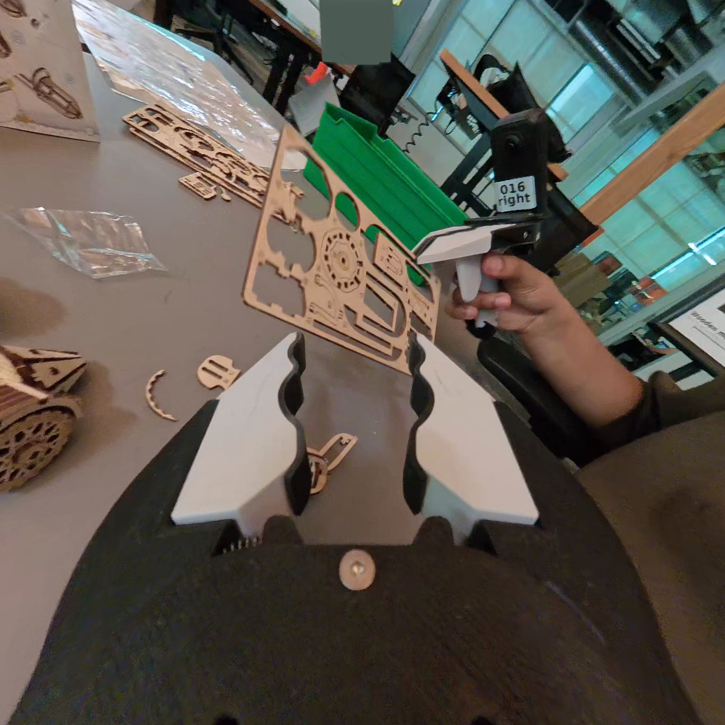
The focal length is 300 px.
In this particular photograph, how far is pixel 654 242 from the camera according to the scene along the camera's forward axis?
4775 millimetres

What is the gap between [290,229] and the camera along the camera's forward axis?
0.358 meters

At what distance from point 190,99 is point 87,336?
1.431ft

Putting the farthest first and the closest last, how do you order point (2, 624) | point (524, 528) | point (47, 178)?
point (47, 178)
point (2, 624)
point (524, 528)

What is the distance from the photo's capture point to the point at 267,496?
0.066m

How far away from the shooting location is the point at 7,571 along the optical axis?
0.350 ft

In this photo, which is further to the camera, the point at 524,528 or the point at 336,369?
the point at 336,369

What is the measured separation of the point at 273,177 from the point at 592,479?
0.331 m

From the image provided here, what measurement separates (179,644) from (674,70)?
20.003 feet

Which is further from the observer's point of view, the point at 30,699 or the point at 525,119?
the point at 525,119

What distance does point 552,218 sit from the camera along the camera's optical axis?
2017 mm

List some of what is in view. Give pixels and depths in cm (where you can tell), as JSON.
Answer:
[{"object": "clear plastic bag", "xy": [86, 241]}, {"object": "printed box", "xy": [39, 67], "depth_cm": 21.6}, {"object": "laser-cut wooden parts sheet", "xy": [337, 267], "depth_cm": 15.7}, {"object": "part-built wooden model", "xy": [31, 408], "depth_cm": 10.7}, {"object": "grey table", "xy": [118, 313], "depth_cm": 18.4}, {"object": "green bin", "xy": [376, 172], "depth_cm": 44.3}]

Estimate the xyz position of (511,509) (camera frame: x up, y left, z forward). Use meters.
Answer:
(-0.031, -0.031, 0.063)

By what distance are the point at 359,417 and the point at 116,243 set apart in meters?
0.214

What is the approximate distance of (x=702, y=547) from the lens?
18.1 cm

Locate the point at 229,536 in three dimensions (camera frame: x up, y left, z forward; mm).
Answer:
(-34, 26, 59)

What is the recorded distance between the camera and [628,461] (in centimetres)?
25.9

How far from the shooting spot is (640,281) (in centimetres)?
455.4
